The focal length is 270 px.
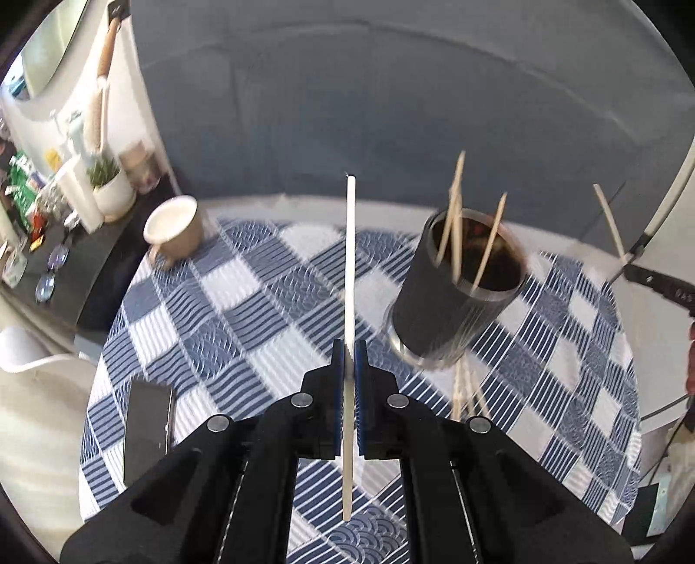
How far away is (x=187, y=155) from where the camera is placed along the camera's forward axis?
39.3cm

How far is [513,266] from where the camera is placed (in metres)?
0.22

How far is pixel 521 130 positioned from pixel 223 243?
1.712ft

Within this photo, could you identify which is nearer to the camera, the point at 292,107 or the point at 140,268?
the point at 292,107

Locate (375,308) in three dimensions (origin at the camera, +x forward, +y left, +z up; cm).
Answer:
(35.6, -3.9, -3.5)

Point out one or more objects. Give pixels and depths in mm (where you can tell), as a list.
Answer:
- beige mug (174, 228): 346 mm
- grey sofa (391, 109): 321 mm
- dark cylindrical holder (456, 295): 196 mm
- plant pot (111, 187)
- pale chopstick (350, 260)
- dark phone (146, 430): 225 mm

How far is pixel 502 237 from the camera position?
0.23 m

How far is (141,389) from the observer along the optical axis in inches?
9.99

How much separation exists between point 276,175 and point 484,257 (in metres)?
0.37

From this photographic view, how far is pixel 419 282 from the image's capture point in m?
0.23

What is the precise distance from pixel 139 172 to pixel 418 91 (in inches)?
19.69

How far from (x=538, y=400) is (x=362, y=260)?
1.124ft

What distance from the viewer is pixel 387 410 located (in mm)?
74

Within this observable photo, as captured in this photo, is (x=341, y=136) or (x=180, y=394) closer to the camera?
(x=180, y=394)

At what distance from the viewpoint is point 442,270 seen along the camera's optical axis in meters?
0.20

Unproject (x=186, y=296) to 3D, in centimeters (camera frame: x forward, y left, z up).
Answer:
(34.8, 24.0, -2.1)

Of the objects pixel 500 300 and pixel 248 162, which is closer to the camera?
pixel 500 300

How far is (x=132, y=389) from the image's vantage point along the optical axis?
0.823ft
